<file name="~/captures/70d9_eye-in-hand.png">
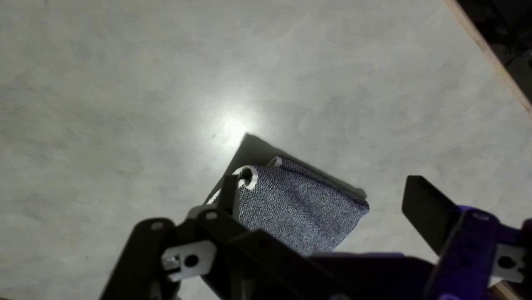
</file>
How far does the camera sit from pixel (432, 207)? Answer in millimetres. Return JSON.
{"estimate_mm": 134}
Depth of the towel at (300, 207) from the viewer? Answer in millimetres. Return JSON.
{"estimate_mm": 429}
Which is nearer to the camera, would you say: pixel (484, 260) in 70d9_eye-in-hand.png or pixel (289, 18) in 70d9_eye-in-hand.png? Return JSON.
{"estimate": "pixel (484, 260) in 70d9_eye-in-hand.png"}
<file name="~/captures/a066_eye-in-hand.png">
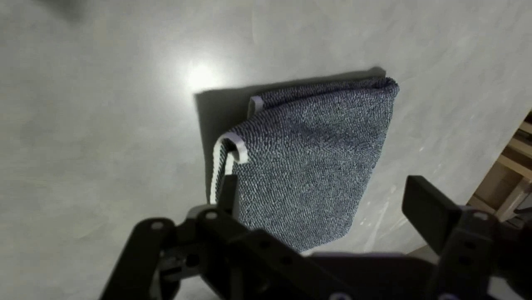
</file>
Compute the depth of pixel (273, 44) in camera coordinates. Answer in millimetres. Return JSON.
{"estimate_mm": 283}
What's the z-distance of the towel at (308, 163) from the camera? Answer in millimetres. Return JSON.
{"estimate_mm": 355}
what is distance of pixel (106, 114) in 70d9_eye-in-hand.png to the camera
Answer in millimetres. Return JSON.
{"estimate_mm": 371}
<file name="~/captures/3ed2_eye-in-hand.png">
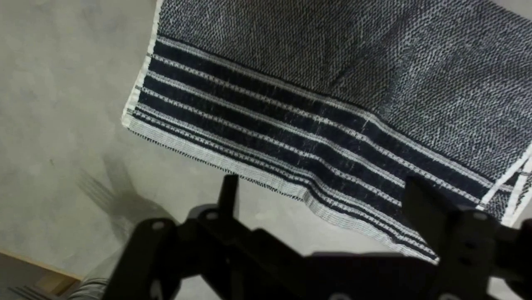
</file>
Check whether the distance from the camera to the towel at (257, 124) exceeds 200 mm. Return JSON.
{"estimate": true}
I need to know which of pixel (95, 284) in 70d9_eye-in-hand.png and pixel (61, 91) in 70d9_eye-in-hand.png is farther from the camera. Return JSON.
{"estimate": "pixel (95, 284) in 70d9_eye-in-hand.png"}
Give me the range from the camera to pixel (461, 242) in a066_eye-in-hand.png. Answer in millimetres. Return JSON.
{"estimate_mm": 94}
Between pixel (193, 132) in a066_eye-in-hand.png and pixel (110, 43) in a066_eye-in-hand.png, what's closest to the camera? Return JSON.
{"estimate": "pixel (110, 43) in a066_eye-in-hand.png"}
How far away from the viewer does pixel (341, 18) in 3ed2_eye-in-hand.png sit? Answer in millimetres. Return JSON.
{"estimate_mm": 301}
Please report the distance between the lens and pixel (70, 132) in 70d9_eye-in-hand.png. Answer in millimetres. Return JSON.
{"estimate_mm": 378}
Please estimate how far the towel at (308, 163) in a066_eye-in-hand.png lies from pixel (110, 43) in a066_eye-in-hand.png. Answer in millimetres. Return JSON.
{"estimate_mm": 228}
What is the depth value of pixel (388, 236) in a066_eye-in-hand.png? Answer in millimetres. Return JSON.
{"estimate_mm": 682}
